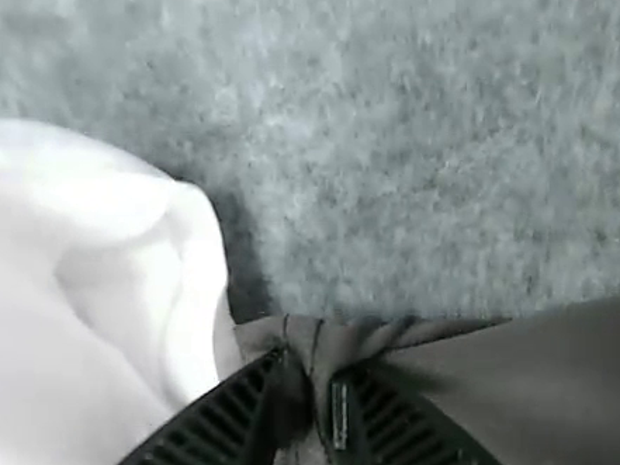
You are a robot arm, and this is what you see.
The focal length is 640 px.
Of the spot at pixel (287,226) and the spot at pixel (2,335), the one nearer the lens is the spot at pixel (2,335).
The depth of the spot at pixel (369,156) is 137 mm.
Measured from the camera, the farther of the spot at pixel (537,243) and the spot at pixel (28,233) is the spot at pixel (537,243).
The spot at pixel (123,354) sits 121 mm from the camera.
In the real scene, the spot at pixel (28,233) and the spot at pixel (2,335) are separated by 17 mm, point to point.
The straight-line distance between the spot at pixel (123,354) and the spot at pixel (369,156) is 64 mm.
From the lens, the spot at pixel (523,313) is about 138 mm away.
